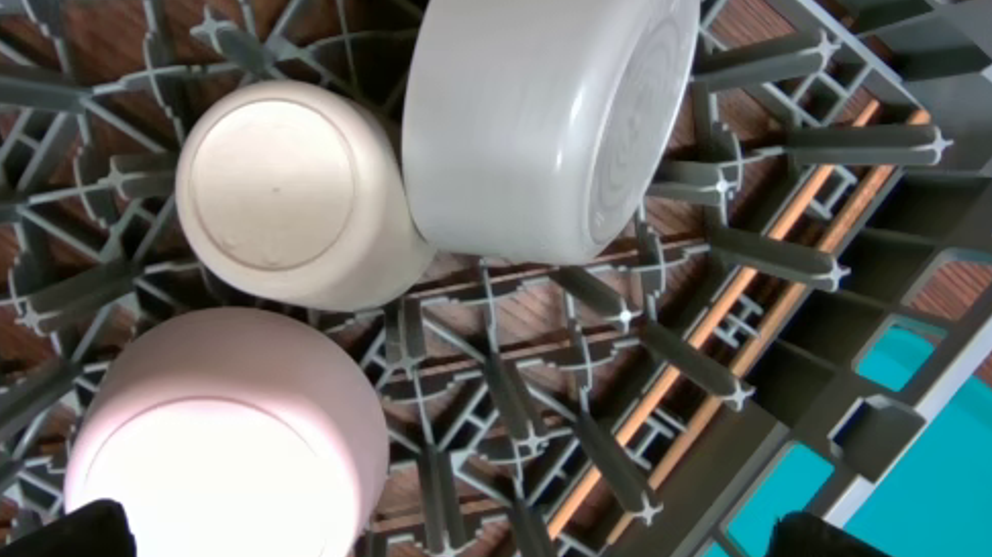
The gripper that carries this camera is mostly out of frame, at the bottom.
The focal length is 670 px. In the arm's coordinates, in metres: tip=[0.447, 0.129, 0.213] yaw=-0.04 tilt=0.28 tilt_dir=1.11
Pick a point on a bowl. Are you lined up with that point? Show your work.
Bowl: at (562, 19)
Where the gripper would land: (399, 292)
Offset right in the image: about 0.037 m
Offset up in the image: about 0.088 m
Image right, in the arm's axes = (cos(yaw), sin(yaw)) = (cos(-0.04), sin(-0.04)) = (0.999, -0.040)
Image up, in the arm's axes = (-sin(yaw), cos(yaw)) = (0.040, 0.999)
Move = offset right * image right + offset up * image up = 0.037 * (0.999, -0.040) + 0.088 * (0.040, 0.999) = (0.040, 0.086) m
New position = tip + move = (0.447, 0.129) + (0.040, 0.086) = (0.487, 0.215) m
Length of the move = sqrt(0.040^2 + 0.086^2) = 0.095 m
Lined up (within 0.02 m)? 0.095 >= 0.02, so no
